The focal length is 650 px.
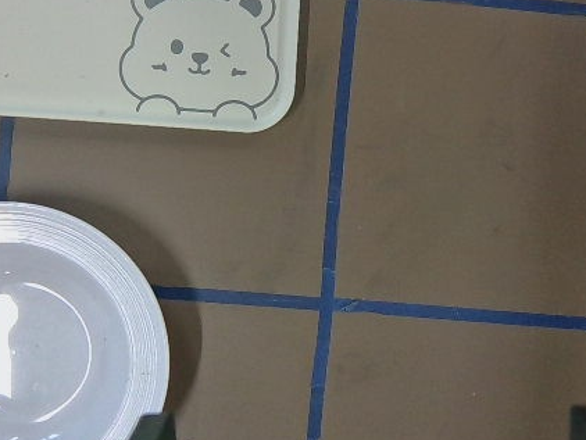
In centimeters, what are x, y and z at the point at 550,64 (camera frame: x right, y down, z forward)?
(19.5, -11.8, 47.8)

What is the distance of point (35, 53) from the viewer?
1.551ft

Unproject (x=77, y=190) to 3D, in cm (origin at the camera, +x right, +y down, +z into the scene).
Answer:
(-15.8, -2.2, 48.2)

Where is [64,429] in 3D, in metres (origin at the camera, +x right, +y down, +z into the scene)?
(-0.164, 0.151, 0.479)

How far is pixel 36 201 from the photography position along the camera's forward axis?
1.583ft

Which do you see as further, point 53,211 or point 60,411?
point 60,411

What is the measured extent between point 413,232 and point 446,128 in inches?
3.25

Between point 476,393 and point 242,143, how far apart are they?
26.0cm

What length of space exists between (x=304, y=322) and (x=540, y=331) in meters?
0.180

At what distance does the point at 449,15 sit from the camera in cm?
47.6

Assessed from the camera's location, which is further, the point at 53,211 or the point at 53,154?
the point at 53,154

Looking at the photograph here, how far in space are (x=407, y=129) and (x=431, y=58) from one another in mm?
56

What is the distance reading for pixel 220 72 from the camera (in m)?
0.475

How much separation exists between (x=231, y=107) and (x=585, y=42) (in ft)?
0.895

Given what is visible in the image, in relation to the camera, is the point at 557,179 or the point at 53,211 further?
the point at 557,179

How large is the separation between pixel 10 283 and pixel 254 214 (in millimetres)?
180

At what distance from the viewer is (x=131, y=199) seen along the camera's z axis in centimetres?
48.2

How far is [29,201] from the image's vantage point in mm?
483

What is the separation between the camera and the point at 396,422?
0.493m

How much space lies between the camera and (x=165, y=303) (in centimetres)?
48.7

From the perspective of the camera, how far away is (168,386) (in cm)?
49.2
